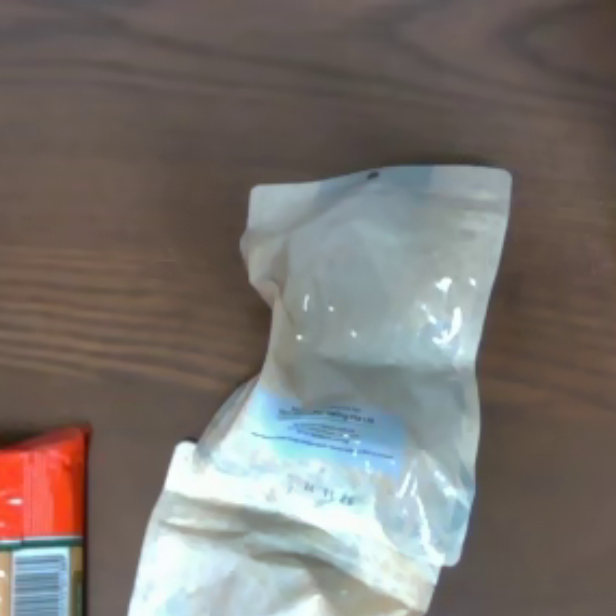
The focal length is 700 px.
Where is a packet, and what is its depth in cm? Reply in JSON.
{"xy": [305, 530], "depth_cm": 35.9}
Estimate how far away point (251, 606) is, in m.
0.335
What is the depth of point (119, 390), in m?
0.403
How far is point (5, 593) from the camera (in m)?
0.343
